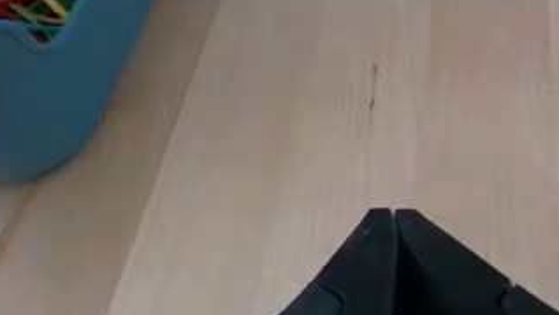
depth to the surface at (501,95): 20 centimeters
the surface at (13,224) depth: 21 centimeters
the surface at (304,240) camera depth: 19 centimeters
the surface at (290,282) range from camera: 18 centimeters
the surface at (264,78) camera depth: 23 centimeters
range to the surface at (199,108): 23 centimeters
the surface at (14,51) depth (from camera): 17 centimeters
